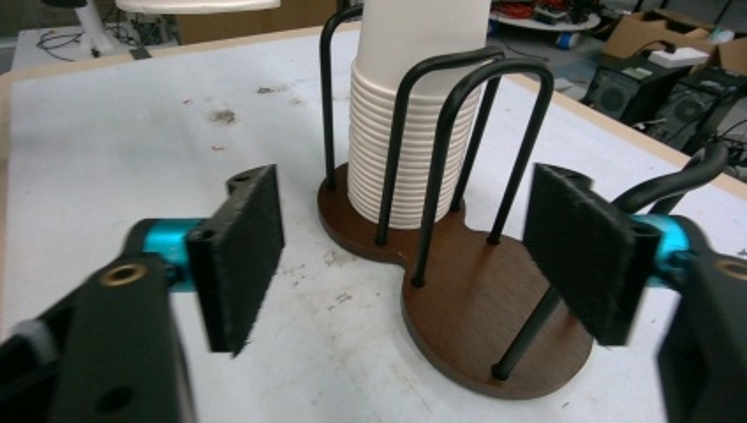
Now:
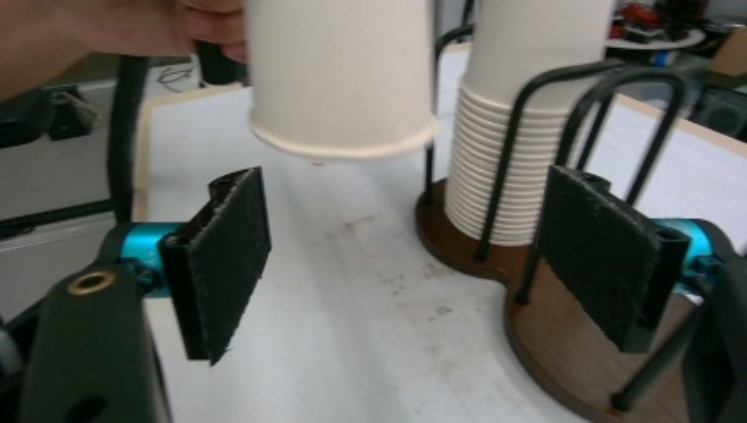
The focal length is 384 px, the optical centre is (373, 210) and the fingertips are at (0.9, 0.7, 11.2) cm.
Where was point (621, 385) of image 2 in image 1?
[500, 355]
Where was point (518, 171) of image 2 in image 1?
[408, 157]
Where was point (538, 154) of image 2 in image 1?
[424, 140]
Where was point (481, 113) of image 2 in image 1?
[372, 99]
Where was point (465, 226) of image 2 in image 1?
[366, 211]
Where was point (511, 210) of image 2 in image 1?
[405, 195]
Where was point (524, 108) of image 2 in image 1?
[410, 94]
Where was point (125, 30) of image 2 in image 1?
out of view
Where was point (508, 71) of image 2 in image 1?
[395, 56]
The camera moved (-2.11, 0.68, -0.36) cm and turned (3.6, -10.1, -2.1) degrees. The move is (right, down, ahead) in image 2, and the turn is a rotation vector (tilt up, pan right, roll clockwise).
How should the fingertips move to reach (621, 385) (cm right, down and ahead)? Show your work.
Same point in image 1: (500, 355)
Lens distortion: small
With the camera's turn undone = (500, 355) rotated by (-3.6, 10.1, 2.1) degrees = (579, 403)
Shift in x = 579 - 621 = -42 px
Pixels from centre = 579 - 373 = 206 px
Depth = (focal length × move right - pixels from centre × move ahead) / shift = (384 × (-2.11) - 206 × (-0.36)) / (-42) = (-810.24 - (-74.16)) / (-42) = -736.08 / (-42) = 17.5 cm
Right of the camera = (x - centre x) × depth / focal length = (621 - 373) × 17.5 / 384 = 11.3 cm
Down from the camera = (y - centre y) × depth / focal length = (385 - 210) × 17.5 / 384 = 8.0 cm
From the fingertips = (right, down, depth) - fingertips = (11.3, 8.0, 17.5) - (0.9, 0.7, 11.2) = (10.4, 7.3, 6.3) cm
If I closed now, would that point be between the fingertips? no
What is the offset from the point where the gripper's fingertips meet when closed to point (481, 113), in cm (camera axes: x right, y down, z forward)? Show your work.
Same point in image 1: (372, 99)
Lens distortion: small
With the camera's turn undone = (372, 99) rotated by (-3.6, 10.1, 2.1) degrees = (444, 124)
Shift in x = 444 - 481 = -37 px
Pixels from centre = 444 - 373 = 71 px
Depth = (focal length × move right - pixels from centre × move ahead) / shift = (384 × (-2.11) - 71 × (-0.36)) / (-37) = (-810.24 - (-25.56)) / (-37) = -784.68 / (-37) = 21.2 cm
Right of the camera = (x - centre x) × depth / focal length = (481 - 373) × 21.2 / 384 = 6.0 cm
Down from the camera = (y - centre y) × depth / focal length = (113 - 210) × 21.2 / 384 = -5.4 cm
From the fingertips = (right, down, depth) - fingertips = (6.0, -5.4, 21.2) - (0.9, 0.7, 11.2) = (5.1, -6.1, 10.0) cm
If I closed now, would that point be between the fingertips? no
